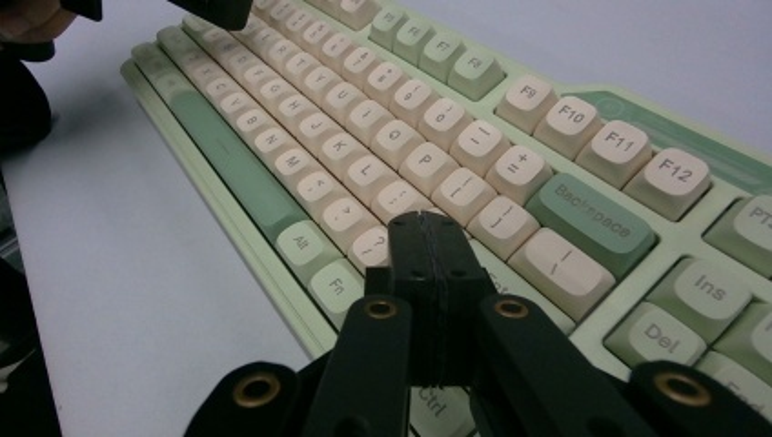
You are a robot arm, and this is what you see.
* **width of the green Backspace key at <589, 217>:** 2 centimetres
* **the green Backspace key at <589, 217> end-to-end length:** 4 centimetres
